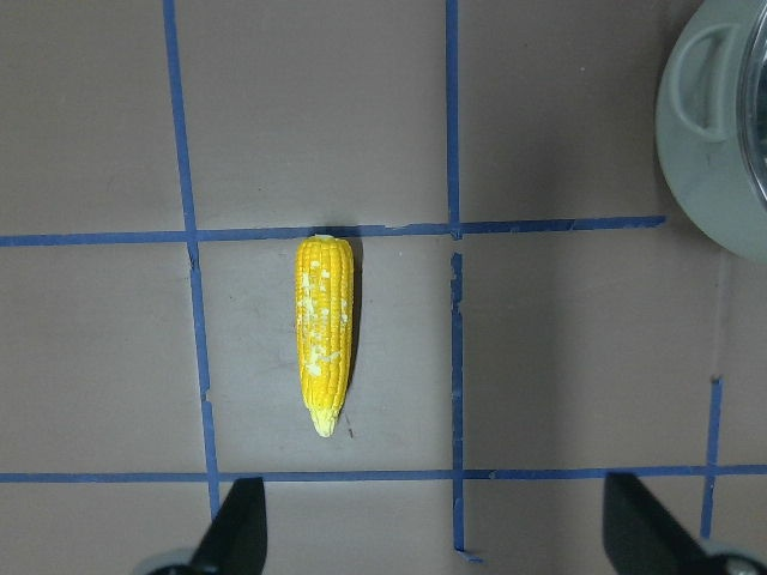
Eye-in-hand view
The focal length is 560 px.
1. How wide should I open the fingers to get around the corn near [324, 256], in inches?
1.8 inches
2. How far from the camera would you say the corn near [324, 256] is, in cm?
45.6 centimetres
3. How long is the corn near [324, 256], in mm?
181 millimetres
